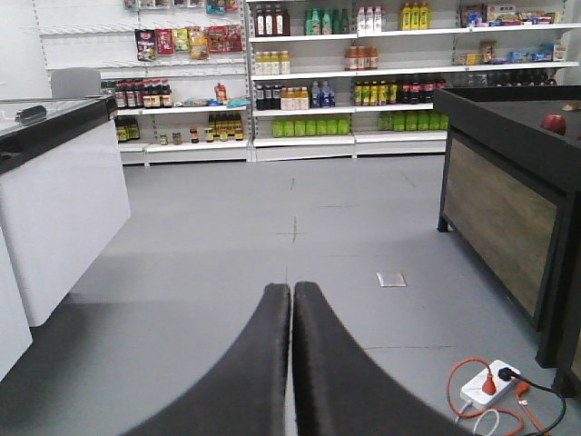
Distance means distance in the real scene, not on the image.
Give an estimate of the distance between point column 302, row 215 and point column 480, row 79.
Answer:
About 2.26 meters
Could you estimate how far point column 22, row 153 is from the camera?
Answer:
About 1.15 meters
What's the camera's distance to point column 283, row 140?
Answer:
About 4.01 meters
